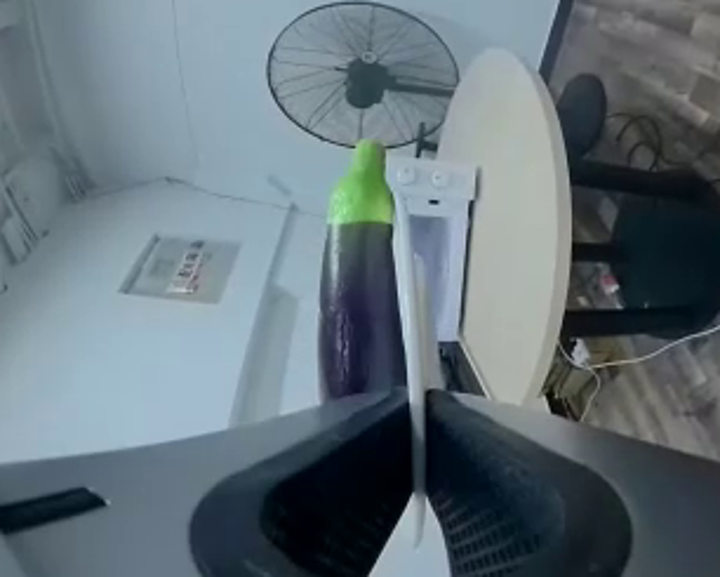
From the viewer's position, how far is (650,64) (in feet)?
2.822

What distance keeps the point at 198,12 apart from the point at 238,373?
5.870 ft

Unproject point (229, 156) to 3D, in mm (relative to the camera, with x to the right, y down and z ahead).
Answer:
(-852, -805, 2129)

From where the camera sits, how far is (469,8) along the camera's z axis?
1.372 metres

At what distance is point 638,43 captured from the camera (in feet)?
2.923

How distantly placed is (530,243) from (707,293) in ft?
2.552

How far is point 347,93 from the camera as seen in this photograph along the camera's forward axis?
4.427ft

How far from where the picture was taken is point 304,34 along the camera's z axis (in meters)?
1.227

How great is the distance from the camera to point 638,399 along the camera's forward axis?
1.053 m

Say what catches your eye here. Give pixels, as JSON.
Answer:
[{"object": "eggplant", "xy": [356, 281]}, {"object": "plate", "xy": [422, 316]}]

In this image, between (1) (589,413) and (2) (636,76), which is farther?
(1) (589,413)

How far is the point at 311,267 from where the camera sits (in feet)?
6.507

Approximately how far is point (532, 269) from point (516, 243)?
7.8 cm

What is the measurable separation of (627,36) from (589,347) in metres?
1.303

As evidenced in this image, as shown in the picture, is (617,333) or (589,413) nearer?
(617,333)

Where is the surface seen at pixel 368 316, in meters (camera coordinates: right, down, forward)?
(0.003, 0.010, 0.128)

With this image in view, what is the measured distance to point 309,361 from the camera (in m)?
1.718

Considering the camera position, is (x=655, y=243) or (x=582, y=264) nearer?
(x=655, y=243)
